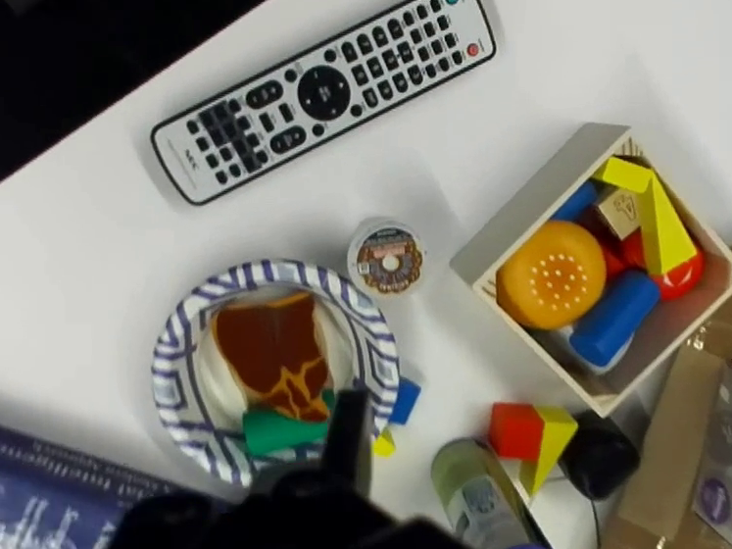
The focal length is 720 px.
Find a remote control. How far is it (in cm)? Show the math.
Pixel: (236, 136)
Edge pixels: (165, 172), (484, 11)
Span in pixels = √((484 - 165)² + (172 - 11)²) = 357 px
True span ≈ 20.9 cm
Depth = focal length × true span / span in pixels = 720 × 20.9 / 357 = 42.2 cm
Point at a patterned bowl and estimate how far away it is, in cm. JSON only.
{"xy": [197, 393], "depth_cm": 42.1}
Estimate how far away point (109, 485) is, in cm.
42.5
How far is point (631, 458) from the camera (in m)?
0.517
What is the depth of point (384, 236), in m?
0.427
